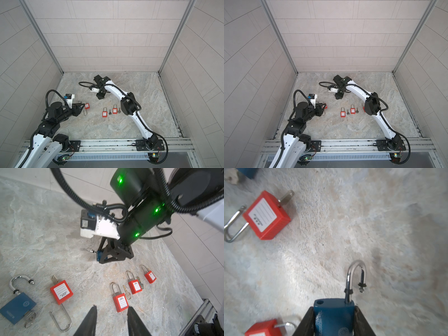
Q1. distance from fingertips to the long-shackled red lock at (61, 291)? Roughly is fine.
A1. approx. 8 in

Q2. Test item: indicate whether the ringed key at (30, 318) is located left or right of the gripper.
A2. left

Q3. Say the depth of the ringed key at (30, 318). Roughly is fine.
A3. approx. 8 in

